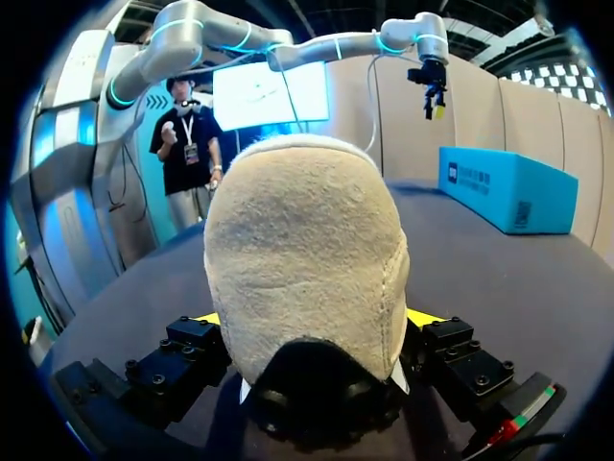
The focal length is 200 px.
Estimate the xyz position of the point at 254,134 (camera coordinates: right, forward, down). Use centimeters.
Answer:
(-68.4, 182.5, -104.7)

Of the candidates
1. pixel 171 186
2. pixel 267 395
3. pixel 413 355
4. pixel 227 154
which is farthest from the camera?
pixel 227 154

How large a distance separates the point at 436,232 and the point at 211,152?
141.0 cm

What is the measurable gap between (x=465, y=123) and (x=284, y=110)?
160.5 cm

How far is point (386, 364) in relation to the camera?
0.054 metres

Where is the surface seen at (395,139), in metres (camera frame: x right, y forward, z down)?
(0.658, 1.545, -0.847)

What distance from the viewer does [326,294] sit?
5.2cm

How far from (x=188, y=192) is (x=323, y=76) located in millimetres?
1492

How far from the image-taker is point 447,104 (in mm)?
1187

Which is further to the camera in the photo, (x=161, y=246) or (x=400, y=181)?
(x=400, y=181)

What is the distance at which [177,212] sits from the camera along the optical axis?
1.078 meters

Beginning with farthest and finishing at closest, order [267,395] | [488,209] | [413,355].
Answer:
[488,209], [413,355], [267,395]

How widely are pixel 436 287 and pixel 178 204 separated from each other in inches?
54.57

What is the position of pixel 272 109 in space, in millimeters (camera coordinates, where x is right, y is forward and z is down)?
(-416, 1475, -1097)

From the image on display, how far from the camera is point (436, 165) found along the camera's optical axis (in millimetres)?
1472

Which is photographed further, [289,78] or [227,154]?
[227,154]

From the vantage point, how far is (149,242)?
162.8 cm

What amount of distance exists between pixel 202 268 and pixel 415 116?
1835 millimetres

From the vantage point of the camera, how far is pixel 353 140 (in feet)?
5.664

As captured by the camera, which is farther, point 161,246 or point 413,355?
point 161,246

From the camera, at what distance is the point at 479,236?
0.249 m

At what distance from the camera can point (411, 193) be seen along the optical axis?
52.2cm

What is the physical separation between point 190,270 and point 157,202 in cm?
228.2
